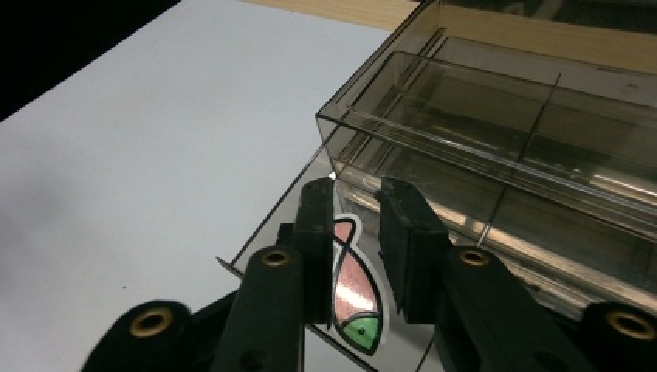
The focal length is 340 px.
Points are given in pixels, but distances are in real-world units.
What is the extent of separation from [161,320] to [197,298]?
17.7 cm

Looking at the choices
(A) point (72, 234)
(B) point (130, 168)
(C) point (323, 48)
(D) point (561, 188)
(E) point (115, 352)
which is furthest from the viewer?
(C) point (323, 48)

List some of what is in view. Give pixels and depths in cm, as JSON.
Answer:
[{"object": "small fish-shaped sticker", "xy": [352, 289], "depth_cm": 13.0}]

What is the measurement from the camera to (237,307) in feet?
0.191

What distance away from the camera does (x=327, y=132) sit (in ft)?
0.492

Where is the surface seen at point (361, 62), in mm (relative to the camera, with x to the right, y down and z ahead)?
(34, -122, 333)

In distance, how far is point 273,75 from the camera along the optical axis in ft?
1.141

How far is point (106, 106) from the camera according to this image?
14.68 inches

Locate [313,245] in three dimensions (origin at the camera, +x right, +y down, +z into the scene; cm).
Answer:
(-0.3, 1.4, 7.7)

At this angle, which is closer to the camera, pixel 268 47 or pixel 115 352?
pixel 115 352

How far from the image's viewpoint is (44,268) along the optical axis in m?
0.259

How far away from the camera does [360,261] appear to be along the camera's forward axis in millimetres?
132

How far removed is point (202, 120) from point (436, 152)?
0.262m

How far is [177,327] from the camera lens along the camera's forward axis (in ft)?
0.192

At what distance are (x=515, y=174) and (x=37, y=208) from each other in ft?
1.226

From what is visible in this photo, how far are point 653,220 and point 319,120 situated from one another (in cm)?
12.3

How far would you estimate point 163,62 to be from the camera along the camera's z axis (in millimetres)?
404

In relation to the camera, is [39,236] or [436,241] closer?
[436,241]
